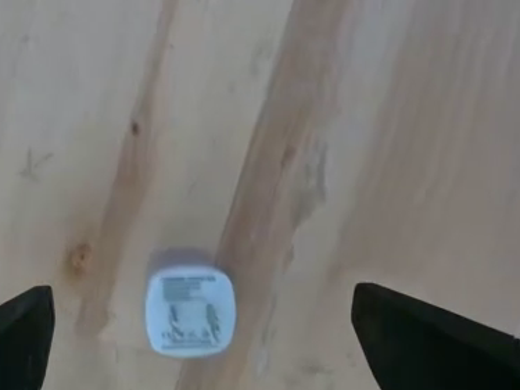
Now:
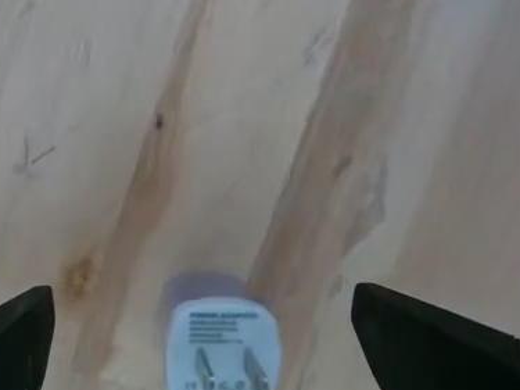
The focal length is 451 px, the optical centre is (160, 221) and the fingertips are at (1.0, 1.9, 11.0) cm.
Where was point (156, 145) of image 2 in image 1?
[133, 147]
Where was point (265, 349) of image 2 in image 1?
[222, 303]
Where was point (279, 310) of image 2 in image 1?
[240, 275]
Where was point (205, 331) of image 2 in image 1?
[176, 291]
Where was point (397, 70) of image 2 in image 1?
[329, 76]
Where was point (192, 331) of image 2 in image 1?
[165, 292]
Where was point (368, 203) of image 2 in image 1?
[310, 186]
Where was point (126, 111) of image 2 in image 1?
[108, 122]
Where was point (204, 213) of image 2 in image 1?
[176, 200]
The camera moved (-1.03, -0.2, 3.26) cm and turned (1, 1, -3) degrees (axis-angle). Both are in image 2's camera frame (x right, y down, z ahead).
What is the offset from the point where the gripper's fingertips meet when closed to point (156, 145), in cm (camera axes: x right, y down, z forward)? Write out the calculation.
Match in image 1: (133, 147)
Lens distortion: small
With the camera's turn undone = (133, 147) rotated by (-1, -1, 3) degrees = (129, 153)
Parallax in x = 129 - 156 = -27 px
Pixels from centre = 129 - 160 = -31 px
Depth = (focal length * move right - pixels from centre * move ahead) / parallax = (451 * (-1.03) - (-31) * 3.26) / (-27) = (-464.53 - (-101.06)) / (-27) = -363.47 / (-27) = 13.5 cm
Right of the camera = (x - centre x) * depth / focal length = (156 - 160) * 13.5 / 451 = -0.1 cm
Down from the camera = (y - centre y) * depth / focal length = (145 - 221) * 13.5 / 451 = -2.3 cm
Offset = (right, down, depth) - fingertips = (-0.1, -2.3, 13.5) - (1.0, 1.9, 11.0) = (-1.1, -4.2, 2.5) cm
Is that point where the fingertips would close? no
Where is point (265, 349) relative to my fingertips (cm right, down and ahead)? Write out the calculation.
Match in image 1: (222, 303)
Lens distortion: small
With the camera's turn undone = (222, 303) rotated by (-1, -1, 3) degrees = (210, 314)
Parallax in x = 210 - 265 = -55 px
Pixels from centre = 210 - 160 = 50 px
Depth = (focal length * move right - pixels from centre * move ahead) / parallax = (451 * (-1.03) - 50 * 3.26) / (-55) = (-464.53 - 163) / (-55) = -627.53 / (-55) = 11.4 cm
Right of the camera = (x - centre x) * depth / focal length = (265 - 160) * 11.4 / 451 = 2.7 cm
Down from the camera = (y - centre y) * depth / focal length = (349 - 221) * 11.4 / 451 = 3.2 cm
Offset = (right, down, depth) - fingertips = (2.7, 3.2, 11.4) - (1.0, 1.9, 11.0) = (1.7, 1.3, 0.4) cm
Is that point where the fingertips would close? maybe
